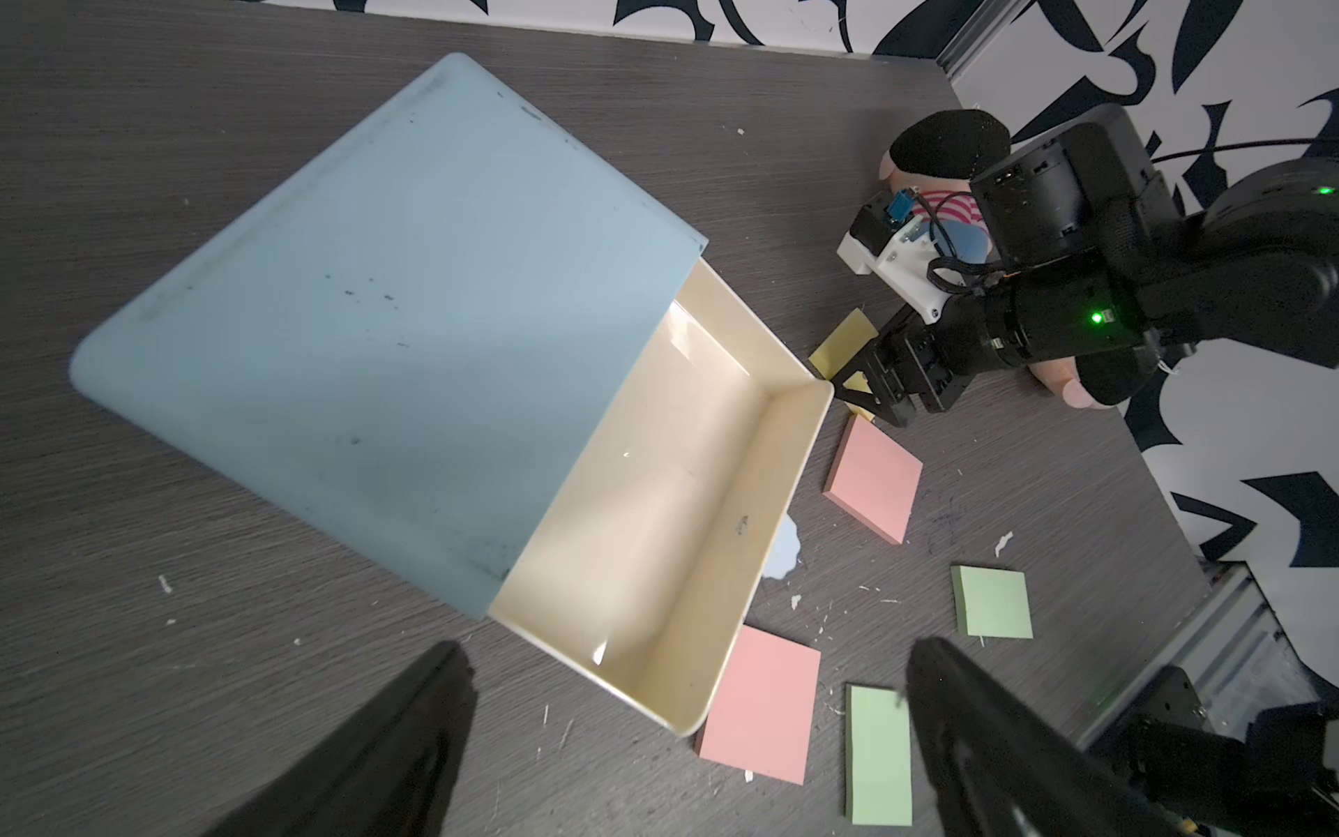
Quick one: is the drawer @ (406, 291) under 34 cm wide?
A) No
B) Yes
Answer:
B)
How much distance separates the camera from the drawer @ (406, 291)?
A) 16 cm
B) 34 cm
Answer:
A)
